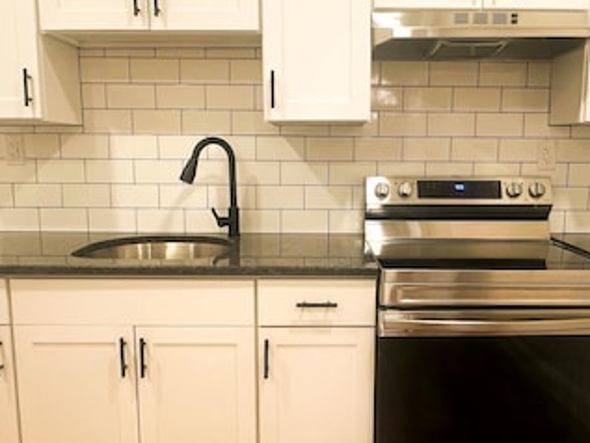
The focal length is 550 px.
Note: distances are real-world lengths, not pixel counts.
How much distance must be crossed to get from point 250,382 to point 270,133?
1.03 metres

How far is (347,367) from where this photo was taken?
178 centimetres

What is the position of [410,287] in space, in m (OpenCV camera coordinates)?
(0.36, 0.20, 1.66)

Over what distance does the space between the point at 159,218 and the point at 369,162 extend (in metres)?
0.92

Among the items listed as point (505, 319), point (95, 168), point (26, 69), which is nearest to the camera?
point (505, 319)

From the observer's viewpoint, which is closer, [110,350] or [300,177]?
[110,350]

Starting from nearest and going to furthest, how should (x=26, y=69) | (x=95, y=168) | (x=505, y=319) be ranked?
1. (x=505, y=319)
2. (x=26, y=69)
3. (x=95, y=168)

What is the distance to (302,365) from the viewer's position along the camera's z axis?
180 centimetres

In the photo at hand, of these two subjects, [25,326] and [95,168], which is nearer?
[25,326]

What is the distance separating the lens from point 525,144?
7.35ft

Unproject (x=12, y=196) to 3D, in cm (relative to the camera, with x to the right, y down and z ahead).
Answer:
(-119, -10, 241)

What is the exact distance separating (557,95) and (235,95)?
1.31 metres

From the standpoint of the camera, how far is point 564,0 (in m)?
1.85

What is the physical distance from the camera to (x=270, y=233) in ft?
7.68

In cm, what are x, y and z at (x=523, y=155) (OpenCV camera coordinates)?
(97, -28, 225)

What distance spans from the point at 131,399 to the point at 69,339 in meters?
0.28

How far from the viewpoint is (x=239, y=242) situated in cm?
218

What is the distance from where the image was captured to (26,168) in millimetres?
2395

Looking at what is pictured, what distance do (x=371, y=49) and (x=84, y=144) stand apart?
126cm

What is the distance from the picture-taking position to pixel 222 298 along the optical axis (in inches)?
70.2

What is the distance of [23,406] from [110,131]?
1.11 m

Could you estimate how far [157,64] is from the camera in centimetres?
230

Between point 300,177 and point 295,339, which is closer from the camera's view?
point 295,339
